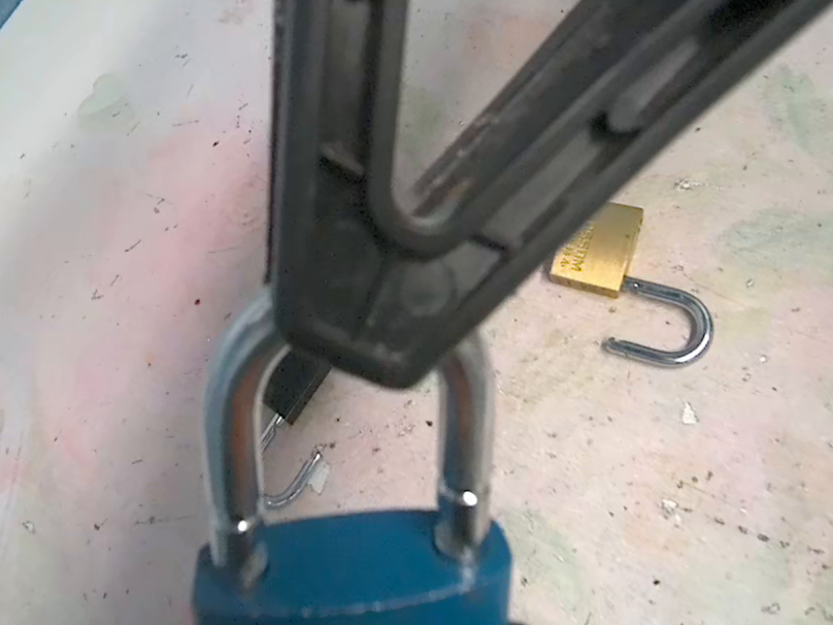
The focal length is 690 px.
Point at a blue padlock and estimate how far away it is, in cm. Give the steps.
Position in the image: (348, 613)
Edge pixels: (201, 553), (510, 571)
Size in the image = sqrt((510 - 201)^2 + (571 - 553)^2) = 310 px
Real size: about 3.6 cm
Depth = focal length * real size / size in the image = 690 * 3.6 / 310 = 8.0 cm
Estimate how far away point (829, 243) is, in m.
0.251
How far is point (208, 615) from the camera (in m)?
0.077
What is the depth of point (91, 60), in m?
0.473
